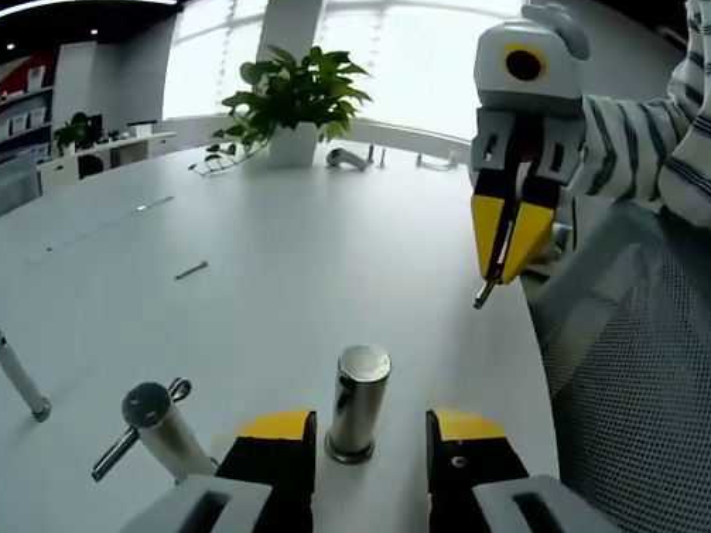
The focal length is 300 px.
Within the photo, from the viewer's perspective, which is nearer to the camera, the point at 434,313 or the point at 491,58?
the point at 491,58

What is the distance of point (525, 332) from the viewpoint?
23.7cm

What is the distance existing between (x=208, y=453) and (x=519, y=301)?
1.013 feet

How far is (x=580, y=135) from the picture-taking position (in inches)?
5.52

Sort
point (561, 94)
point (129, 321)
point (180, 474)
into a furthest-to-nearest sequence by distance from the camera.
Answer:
point (129, 321), point (561, 94), point (180, 474)

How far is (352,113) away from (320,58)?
9.36 inches

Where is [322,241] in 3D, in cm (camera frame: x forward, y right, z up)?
(35.6, -3.9, 3.1)

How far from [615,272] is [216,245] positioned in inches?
16.49

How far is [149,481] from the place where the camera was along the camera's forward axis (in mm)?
89

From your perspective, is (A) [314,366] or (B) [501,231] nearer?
(B) [501,231]

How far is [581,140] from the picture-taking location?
0.459 ft

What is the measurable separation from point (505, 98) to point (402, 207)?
38.5cm

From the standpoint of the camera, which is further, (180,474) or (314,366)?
(314,366)

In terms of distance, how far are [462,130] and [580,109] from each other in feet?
7.47

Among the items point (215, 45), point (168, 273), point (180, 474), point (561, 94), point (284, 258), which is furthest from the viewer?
point (215, 45)

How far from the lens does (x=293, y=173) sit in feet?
2.34

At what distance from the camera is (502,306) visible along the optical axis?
0.28m

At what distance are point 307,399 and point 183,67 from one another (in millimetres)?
4352

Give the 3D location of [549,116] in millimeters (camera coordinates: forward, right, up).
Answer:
(155, 131, 105)

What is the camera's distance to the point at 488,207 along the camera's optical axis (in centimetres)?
15.7

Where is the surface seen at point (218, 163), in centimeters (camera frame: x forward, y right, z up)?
(75.5, -39.1, 29.7)

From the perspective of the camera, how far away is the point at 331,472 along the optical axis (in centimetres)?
11.8

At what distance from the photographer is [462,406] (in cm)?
16.2
